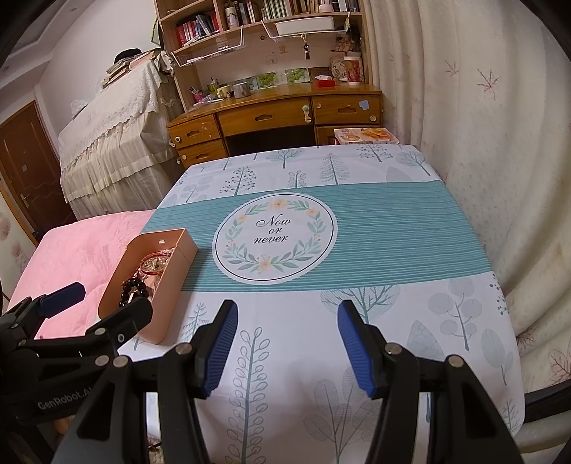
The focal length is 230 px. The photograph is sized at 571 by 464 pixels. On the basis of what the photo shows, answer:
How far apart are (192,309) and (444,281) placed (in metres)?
0.337

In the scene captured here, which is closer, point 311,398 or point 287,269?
point 311,398

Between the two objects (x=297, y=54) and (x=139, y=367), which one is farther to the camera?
(x=297, y=54)

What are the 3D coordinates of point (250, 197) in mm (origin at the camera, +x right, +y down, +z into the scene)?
(-69, -69, 443)

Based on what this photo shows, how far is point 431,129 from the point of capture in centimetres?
51.7

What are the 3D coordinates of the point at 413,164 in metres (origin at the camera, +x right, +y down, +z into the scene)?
(0.291, -0.158, 0.442)

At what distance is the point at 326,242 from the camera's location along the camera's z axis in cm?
32.2

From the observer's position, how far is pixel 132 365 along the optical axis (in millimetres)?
61

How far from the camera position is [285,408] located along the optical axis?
0.172 m

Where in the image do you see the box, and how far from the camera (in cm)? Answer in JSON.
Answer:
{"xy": [175, 282], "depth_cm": 29.4}

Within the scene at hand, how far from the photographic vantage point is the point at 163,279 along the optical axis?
0.882ft

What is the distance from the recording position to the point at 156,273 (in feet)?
0.991

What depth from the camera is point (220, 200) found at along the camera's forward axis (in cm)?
45.6

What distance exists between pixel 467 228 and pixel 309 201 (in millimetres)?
287

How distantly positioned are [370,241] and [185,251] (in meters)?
0.276

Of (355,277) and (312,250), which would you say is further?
(312,250)

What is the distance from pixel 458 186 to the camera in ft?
1.264

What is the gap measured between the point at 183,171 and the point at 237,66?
838 mm
